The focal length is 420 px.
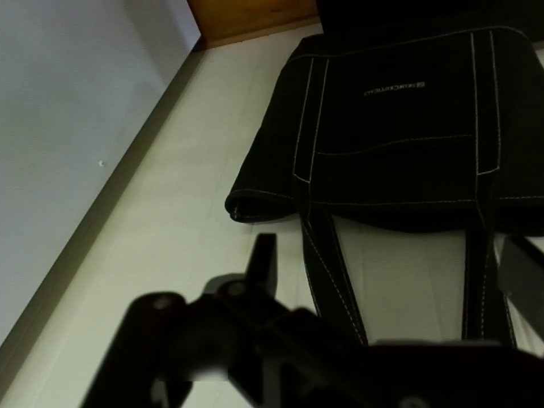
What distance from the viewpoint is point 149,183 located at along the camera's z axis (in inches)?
33.43

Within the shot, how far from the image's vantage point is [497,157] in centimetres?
47.2

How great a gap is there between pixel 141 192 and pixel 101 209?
7.9cm

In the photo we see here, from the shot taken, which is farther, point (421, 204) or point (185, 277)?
point (185, 277)

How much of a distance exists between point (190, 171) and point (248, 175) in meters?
0.297

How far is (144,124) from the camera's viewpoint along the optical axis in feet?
3.179

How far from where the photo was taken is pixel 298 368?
8.5 centimetres

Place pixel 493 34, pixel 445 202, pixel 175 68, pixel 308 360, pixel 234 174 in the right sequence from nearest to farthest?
1. pixel 308 360
2. pixel 445 202
3. pixel 493 34
4. pixel 234 174
5. pixel 175 68

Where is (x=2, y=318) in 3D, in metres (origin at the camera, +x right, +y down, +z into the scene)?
(-0.354, 0.152, 0.584)

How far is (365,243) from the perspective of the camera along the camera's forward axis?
558 mm

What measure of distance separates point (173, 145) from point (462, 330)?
27.60 inches

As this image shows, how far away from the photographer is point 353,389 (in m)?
0.071

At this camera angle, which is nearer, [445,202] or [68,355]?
[445,202]

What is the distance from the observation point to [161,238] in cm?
71.7

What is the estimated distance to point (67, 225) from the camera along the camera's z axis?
0.701 m

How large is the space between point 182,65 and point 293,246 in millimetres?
819

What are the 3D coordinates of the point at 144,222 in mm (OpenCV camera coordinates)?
(-225, 34, 763)
